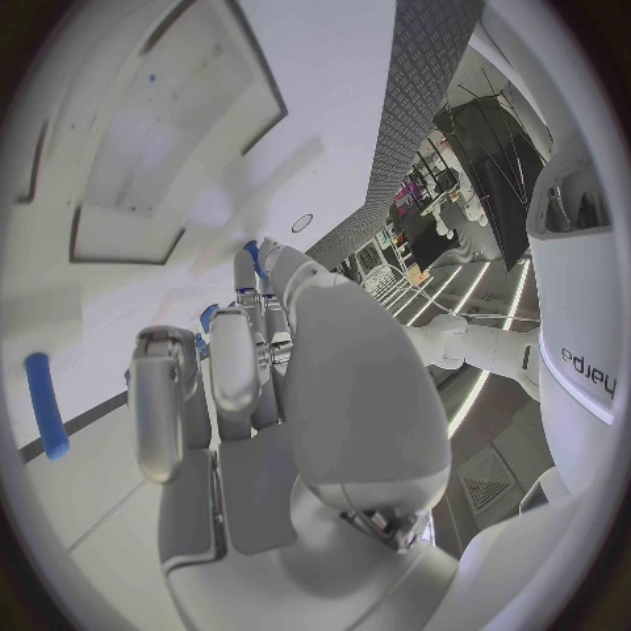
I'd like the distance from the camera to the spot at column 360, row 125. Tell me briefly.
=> Measured from the camera, the spot at column 360, row 125 is 85 mm away.
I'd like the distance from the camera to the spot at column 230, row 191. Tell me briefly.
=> Measured from the camera, the spot at column 230, row 191 is 73 mm away.
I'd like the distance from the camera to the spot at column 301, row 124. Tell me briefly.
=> Measured from the camera, the spot at column 301, row 124 is 65 mm away.
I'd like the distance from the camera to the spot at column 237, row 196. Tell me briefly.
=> Measured from the camera, the spot at column 237, row 196 is 79 mm away.
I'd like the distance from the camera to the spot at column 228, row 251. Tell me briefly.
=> Measured from the camera, the spot at column 228, row 251 is 115 mm away.
